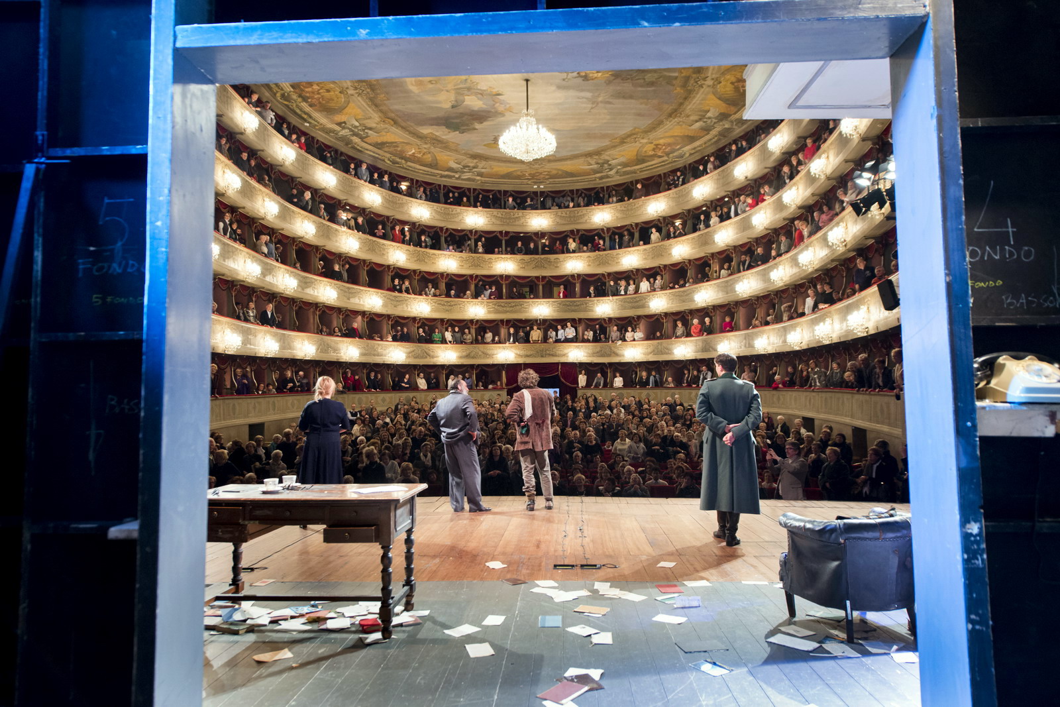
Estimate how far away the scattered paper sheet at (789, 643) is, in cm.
369.8
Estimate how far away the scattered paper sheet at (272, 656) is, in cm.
359.2
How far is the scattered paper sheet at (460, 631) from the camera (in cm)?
393.0
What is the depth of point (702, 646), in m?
3.66
